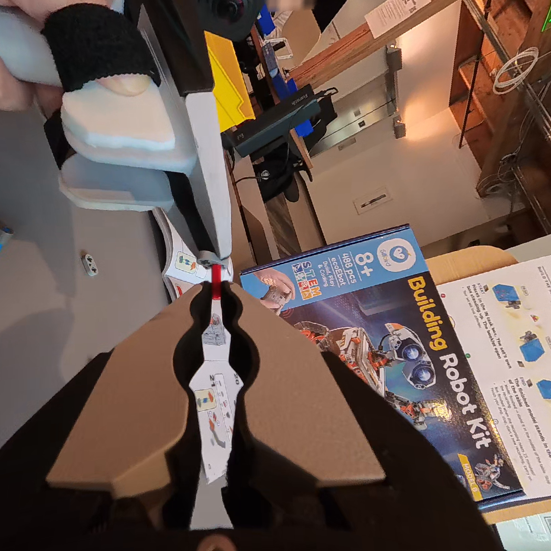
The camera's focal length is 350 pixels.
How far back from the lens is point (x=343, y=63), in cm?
350.5 centimetres.

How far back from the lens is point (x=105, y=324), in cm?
22.5 centimetres.

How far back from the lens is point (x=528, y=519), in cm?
374.9 centimetres.

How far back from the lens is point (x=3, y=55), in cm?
13.1 centimetres.

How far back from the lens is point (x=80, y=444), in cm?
6.2 centimetres.

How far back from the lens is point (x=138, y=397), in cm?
7.5 centimetres.

